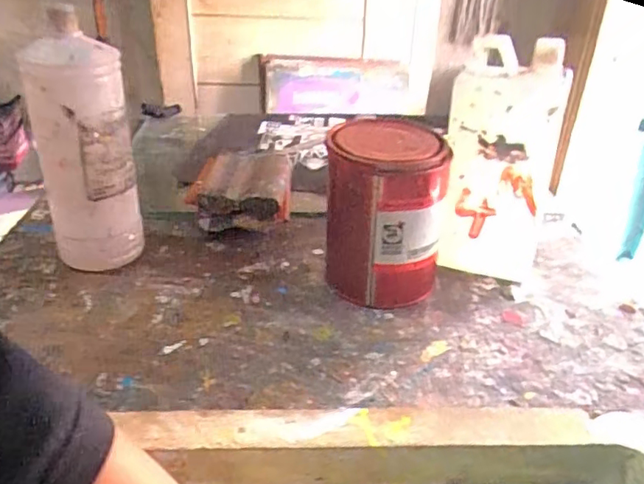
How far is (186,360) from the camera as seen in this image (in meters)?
0.440

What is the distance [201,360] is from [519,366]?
0.839 ft

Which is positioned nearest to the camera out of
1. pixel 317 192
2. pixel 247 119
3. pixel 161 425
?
pixel 161 425

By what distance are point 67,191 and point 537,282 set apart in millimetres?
459

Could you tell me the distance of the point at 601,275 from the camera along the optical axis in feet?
1.865

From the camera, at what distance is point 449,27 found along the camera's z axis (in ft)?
5.546

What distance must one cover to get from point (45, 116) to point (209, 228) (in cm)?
19.7

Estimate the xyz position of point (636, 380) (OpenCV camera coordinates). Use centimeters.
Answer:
(24.8, 10.9, 43.5)

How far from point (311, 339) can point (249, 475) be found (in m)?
0.152

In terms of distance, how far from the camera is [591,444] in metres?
0.333

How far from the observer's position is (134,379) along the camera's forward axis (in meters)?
0.425

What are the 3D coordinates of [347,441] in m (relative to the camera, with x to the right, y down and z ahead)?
(0.015, 0.119, 0.330)

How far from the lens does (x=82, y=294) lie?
0.510 metres

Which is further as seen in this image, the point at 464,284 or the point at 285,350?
the point at 464,284

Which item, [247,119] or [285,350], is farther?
[247,119]

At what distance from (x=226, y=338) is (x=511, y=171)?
0.291 metres

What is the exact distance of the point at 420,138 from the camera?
48.4 cm

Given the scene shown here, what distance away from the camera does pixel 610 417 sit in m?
0.348

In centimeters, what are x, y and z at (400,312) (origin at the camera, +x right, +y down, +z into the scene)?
(7.1, 6.4, 50.0)

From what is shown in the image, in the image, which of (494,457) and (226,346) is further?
(226,346)

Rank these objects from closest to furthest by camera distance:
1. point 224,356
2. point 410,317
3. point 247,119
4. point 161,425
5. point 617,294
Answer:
point 161,425
point 224,356
point 410,317
point 617,294
point 247,119

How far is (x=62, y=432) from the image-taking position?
243 millimetres

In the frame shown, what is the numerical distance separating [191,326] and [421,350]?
198 mm
